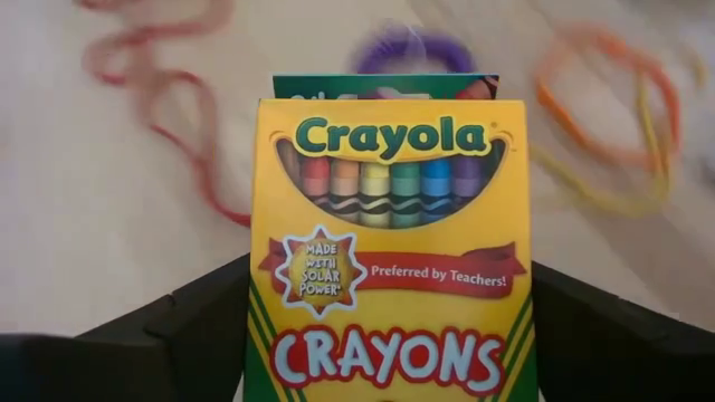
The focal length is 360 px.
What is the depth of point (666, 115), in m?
0.15
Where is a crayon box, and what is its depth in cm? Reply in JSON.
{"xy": [391, 246], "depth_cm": 8.5}
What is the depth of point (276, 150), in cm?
9.0
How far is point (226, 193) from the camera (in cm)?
14.7
